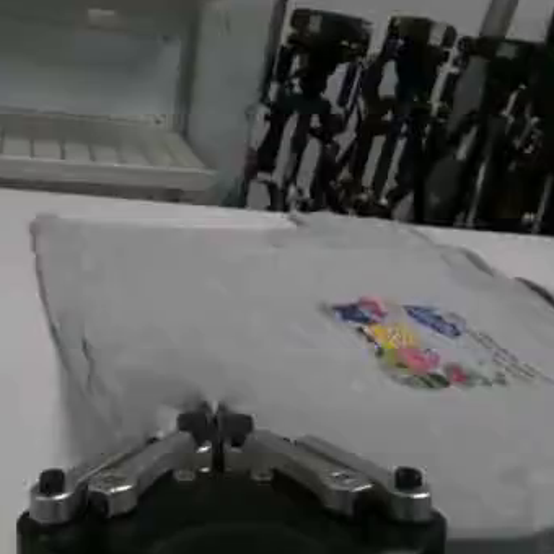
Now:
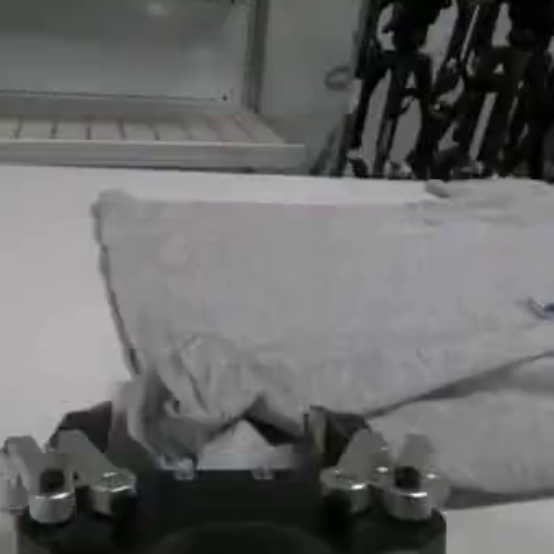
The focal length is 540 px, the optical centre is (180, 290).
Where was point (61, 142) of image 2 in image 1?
[6, 158]
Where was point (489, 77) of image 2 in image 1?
[378, 122]
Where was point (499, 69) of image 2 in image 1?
[388, 115]
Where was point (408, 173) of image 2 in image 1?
[307, 198]
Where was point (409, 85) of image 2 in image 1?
[314, 124]
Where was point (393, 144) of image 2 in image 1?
[298, 172]
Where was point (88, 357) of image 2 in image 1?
[22, 333]
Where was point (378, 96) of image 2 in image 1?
[288, 131]
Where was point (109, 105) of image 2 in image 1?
[53, 122]
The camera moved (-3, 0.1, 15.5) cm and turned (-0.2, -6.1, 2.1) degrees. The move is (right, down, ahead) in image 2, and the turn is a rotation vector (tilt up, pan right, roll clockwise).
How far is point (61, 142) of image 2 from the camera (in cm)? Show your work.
Match in image 1: (6, 158)
Lens distortion: small
Without the rotation = (6, 158) rotated by (0.2, 6.1, -2.1) degrees = (63, 165)
Disparity in y = 165 - 142 = 23 px
Pixels from centre = 165 - 290 = -125 px
Depth = (focal length · move down - pixels from centre · move ahead) / disparity = (540 · 0.1 - (-125) · 15.5) / 23 = (54 - (-1937.5)) / 23 = 1991.5 / 23 = 86.6 cm
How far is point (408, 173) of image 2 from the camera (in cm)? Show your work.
Match in image 1: (307, 198)
Lens distortion: small
Without the rotation = (307, 198) rotated by (0.2, 6.1, -2.1) degrees = (366, 187)
Disparity in x = 366 - 408 = -42 px
Pixels from centre = 366 - 180 = 186 px
Depth = (focal length · move right - pixels from centre · move ahead) / disparity = (540 · (-3) - 186 · 15.5) / (-42) = (-1620 - 2883) / (-42) = -4503 / (-42) = 107.2 cm
